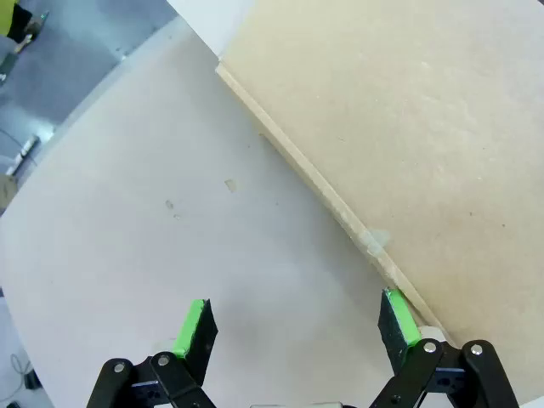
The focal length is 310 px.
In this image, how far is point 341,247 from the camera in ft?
0.775

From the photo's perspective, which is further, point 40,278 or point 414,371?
point 40,278

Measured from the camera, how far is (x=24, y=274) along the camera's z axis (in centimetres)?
25.2

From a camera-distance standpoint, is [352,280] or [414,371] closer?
[414,371]

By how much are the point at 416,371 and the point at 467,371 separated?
0.020 metres

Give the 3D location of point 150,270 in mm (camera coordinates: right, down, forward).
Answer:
(-97, 51, 246)

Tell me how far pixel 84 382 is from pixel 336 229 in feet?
0.908

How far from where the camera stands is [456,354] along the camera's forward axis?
0.087 meters

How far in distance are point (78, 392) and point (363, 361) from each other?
27.2 cm

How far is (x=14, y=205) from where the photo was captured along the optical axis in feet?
0.866

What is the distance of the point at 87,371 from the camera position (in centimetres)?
23.2

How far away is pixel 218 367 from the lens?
22.8cm

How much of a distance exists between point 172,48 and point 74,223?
198 millimetres

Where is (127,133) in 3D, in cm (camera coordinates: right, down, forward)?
(-12.9, -7.3, 26.6)

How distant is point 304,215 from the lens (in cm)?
24.2

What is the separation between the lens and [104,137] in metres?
0.267

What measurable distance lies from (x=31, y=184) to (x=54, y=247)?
0.079m

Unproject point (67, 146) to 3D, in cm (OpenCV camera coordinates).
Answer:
(-20.5, -6.7, 27.1)

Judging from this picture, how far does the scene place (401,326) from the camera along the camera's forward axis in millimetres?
106

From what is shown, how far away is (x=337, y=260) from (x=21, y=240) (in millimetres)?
319
